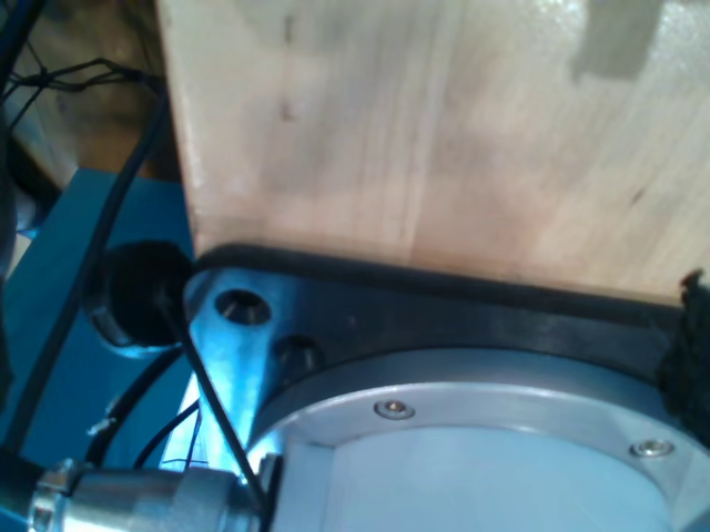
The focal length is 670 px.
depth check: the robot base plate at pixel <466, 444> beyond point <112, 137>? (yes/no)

no

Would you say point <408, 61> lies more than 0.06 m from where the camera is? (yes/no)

yes

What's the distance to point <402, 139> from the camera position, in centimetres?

About 11.2 cm from the camera.

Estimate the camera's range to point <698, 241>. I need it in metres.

Depth: 0.120 m.

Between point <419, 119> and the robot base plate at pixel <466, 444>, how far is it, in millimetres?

Roughly 66 mm.

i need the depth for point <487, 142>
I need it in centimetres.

It's roughly 11.0 cm from the lens.

